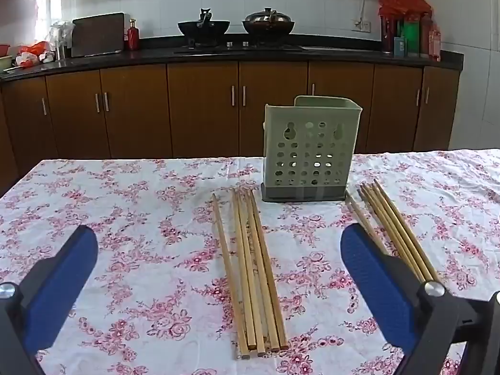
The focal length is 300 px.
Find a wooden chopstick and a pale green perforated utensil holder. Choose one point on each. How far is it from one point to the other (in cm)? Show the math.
Wooden chopstick: at (236, 209), depth ≈ 40.6 cm
Pale green perforated utensil holder: at (311, 135), depth ≈ 38.4 cm
Difference in the image plane ≈ 14.3 cm
Depth difference = 40.6 - 38.4 = 2.2 cm
Distance = sqrt(difference in the image plane^2 + depth difference^2) = sqrt(14.3^2 + 2.2^2) = 14.5 cm
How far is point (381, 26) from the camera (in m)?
1.925
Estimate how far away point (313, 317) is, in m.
0.229
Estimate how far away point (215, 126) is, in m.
1.623
